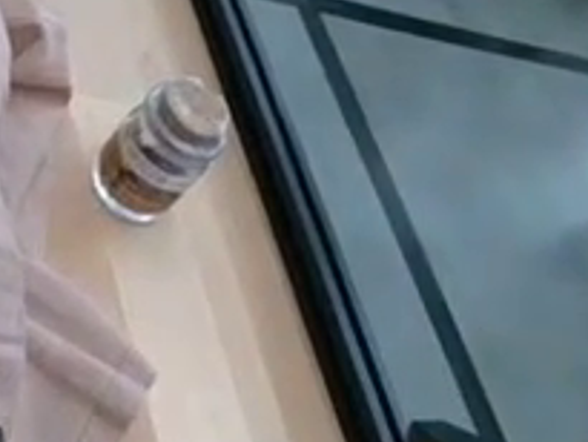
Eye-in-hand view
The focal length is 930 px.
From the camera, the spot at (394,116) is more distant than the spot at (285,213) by 6.3 feet.
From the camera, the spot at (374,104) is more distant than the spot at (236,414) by 6.5 feet.
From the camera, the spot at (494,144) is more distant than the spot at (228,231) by 7.1 feet.
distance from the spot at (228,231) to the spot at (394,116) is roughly 6.5 feet
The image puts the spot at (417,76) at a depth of 8.4 feet.
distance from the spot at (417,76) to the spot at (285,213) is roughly 7.0 feet
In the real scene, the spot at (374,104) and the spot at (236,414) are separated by 6.6 feet, point to point.
